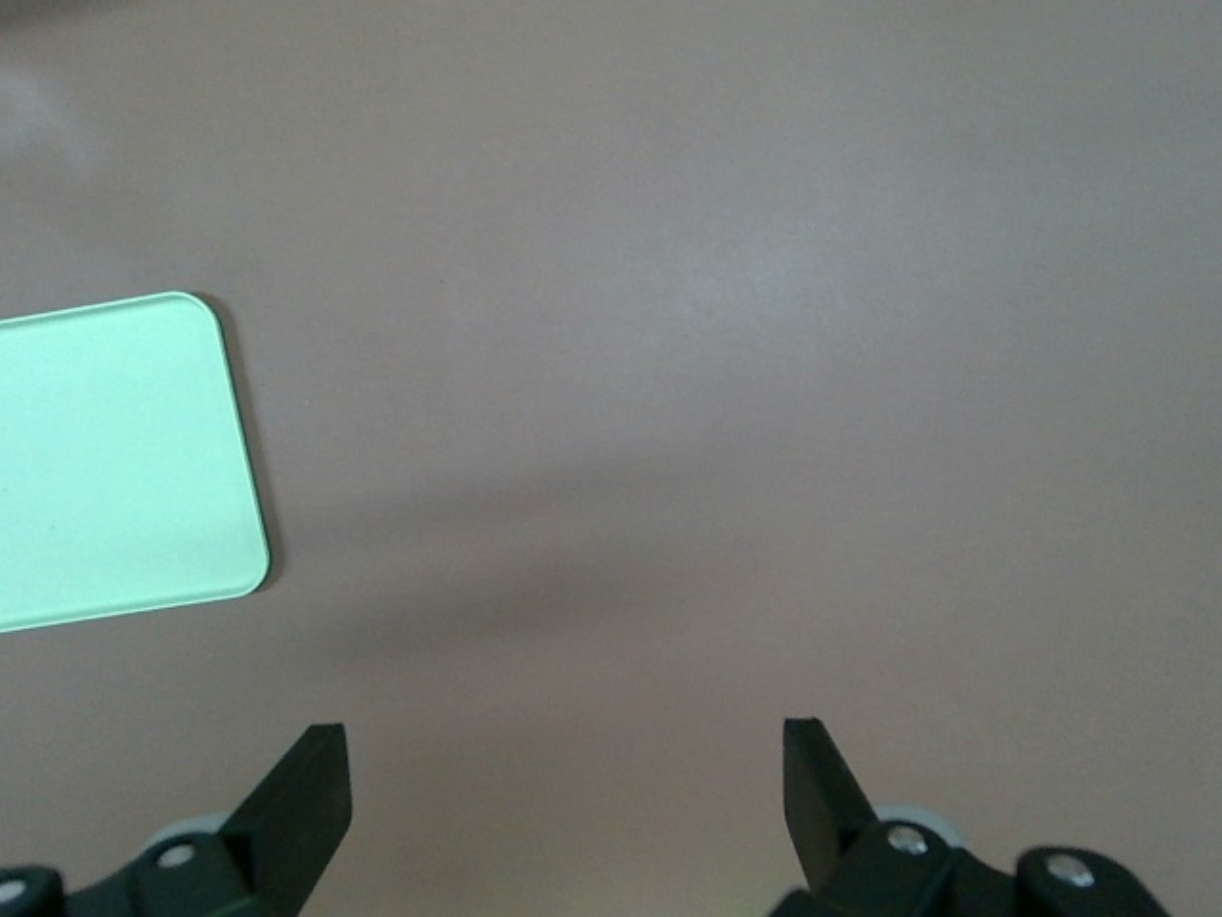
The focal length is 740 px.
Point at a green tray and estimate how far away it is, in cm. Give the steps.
Pixel: (128, 505)
Endpoints: (90, 306), (137, 610)
Apparent size = √((137 - 90)² + (610 - 306)²) = 308 px
True size ≈ 26.7 cm
Depth = focal length × true size / apparent size = 740 × 26.7 / 308 = 64.1 cm
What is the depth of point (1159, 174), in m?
0.585
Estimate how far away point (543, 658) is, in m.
0.651
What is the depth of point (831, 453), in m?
0.621
